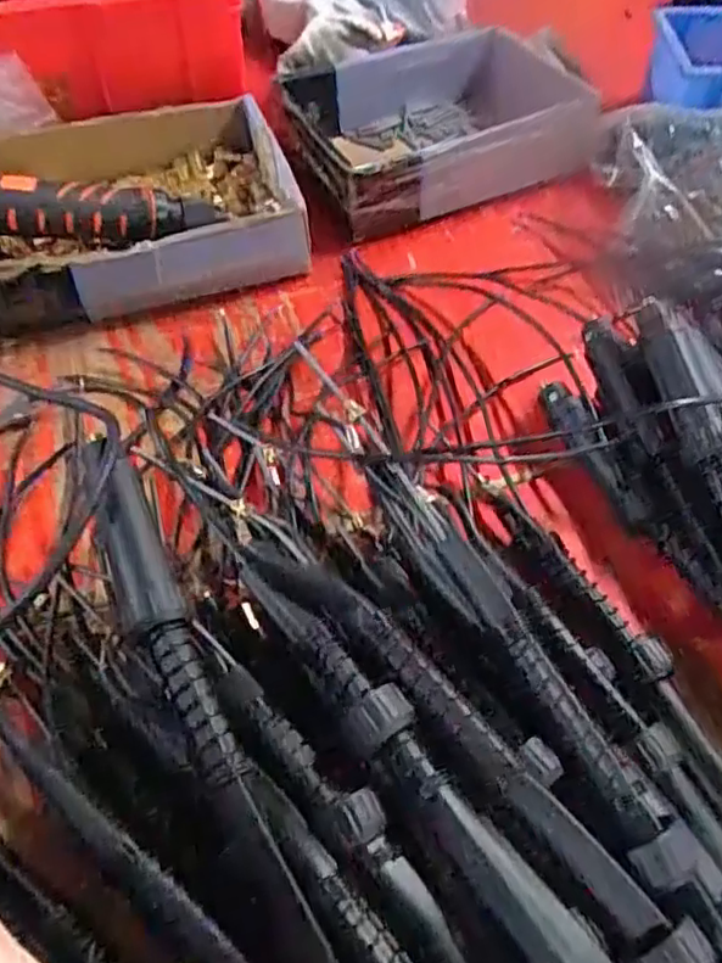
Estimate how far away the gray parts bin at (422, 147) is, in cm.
69.7
